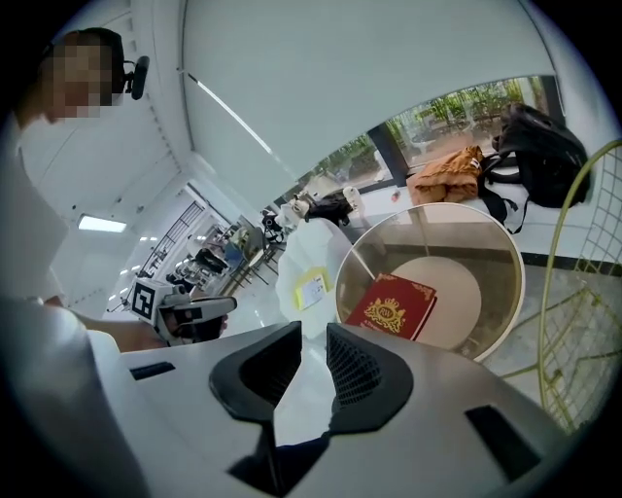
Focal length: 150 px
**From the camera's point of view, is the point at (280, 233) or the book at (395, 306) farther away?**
The point at (280, 233).

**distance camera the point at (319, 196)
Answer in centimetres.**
127.3 centimetres.

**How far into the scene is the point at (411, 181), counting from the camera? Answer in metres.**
0.657 metres.

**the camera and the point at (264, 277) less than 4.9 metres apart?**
Yes.

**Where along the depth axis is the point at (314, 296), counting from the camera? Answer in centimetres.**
97.8 centimetres.

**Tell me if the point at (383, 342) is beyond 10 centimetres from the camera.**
No.

